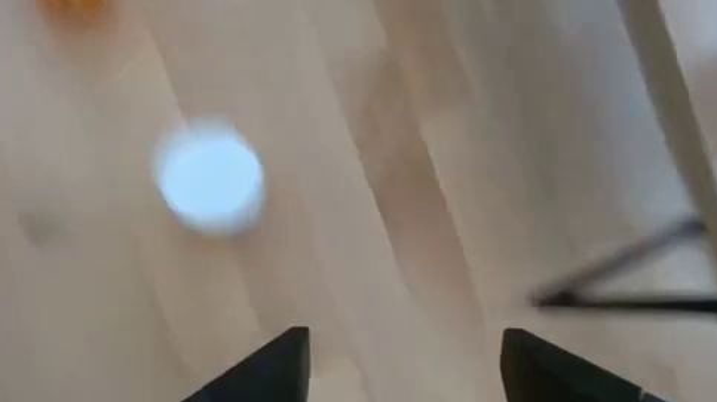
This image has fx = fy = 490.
Q1. Quick sanity check: is the white cap closer than 0.2m to the end effector tips? True or false?
A1. true

